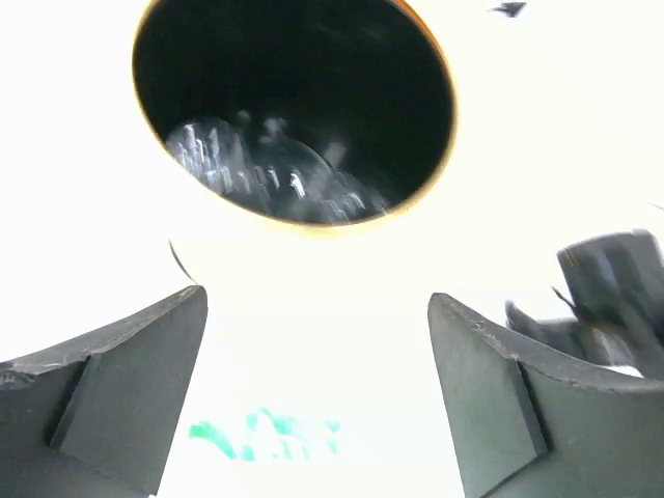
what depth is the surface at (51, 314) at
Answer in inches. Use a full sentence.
In camera coordinates, the surface at (51, 314) has a depth of 16.0 inches.

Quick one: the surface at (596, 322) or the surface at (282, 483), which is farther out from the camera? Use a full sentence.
Comparing the surface at (596, 322) and the surface at (282, 483), the more distant object is the surface at (282, 483).

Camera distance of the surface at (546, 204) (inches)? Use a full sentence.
The camera is separated from the surface at (546, 204) by 25.3 inches.

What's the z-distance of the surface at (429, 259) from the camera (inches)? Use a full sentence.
The camera sees the surface at (429, 259) at a depth of 21.7 inches.

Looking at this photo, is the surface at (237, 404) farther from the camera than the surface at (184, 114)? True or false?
True

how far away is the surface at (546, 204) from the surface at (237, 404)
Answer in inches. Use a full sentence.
The surface at (546, 204) lies at a distance from the surface at (237, 404) of about 21.4 inches.

